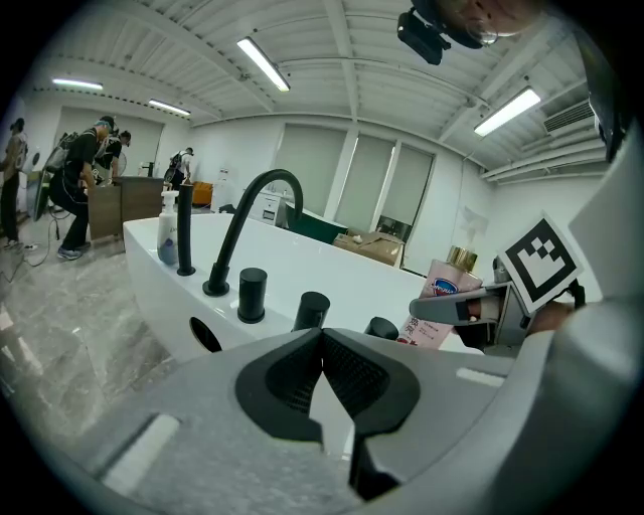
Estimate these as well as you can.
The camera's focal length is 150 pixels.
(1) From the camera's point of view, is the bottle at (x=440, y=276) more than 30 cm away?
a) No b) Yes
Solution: a
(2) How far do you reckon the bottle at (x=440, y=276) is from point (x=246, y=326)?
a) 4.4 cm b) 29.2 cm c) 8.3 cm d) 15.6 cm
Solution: b
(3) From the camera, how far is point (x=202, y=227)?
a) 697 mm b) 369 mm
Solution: a
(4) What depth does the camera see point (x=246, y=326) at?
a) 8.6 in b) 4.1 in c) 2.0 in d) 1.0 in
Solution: a
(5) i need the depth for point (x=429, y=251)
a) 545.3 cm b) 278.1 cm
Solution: b
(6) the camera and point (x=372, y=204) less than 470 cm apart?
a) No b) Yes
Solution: b
